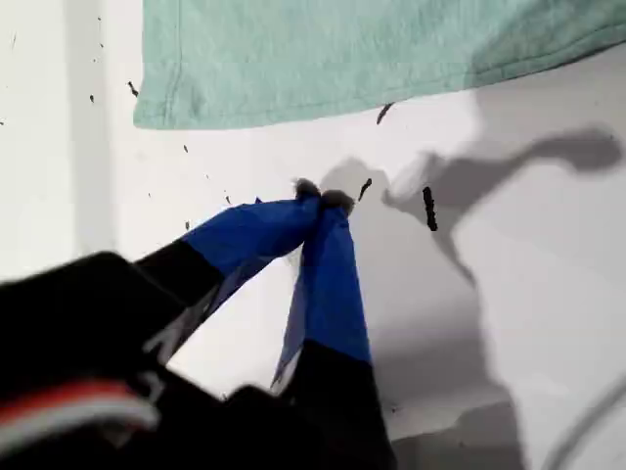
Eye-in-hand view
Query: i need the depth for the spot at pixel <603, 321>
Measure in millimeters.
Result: About 155 mm.
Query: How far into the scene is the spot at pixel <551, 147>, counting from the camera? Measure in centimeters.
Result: 15.4 cm.
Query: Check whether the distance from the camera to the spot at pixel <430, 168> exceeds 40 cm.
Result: no
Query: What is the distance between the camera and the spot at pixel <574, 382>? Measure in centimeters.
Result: It's 16.2 cm away.
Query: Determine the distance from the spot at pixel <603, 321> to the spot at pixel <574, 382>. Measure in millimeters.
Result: The distance is about 23 mm.
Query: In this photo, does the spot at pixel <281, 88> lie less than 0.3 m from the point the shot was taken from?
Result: yes
